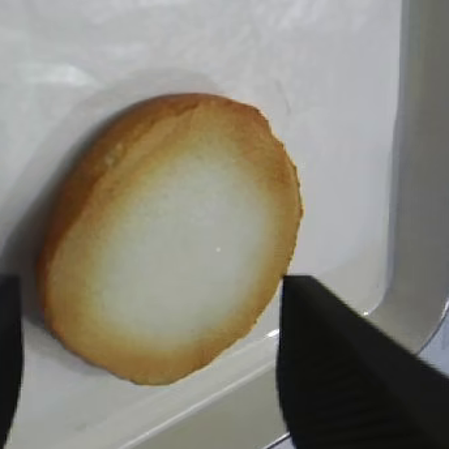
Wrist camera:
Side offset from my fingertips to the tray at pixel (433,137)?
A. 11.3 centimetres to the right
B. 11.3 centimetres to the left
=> A. 11.3 centimetres to the right
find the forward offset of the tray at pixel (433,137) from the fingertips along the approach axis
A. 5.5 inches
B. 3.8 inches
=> A. 5.5 inches
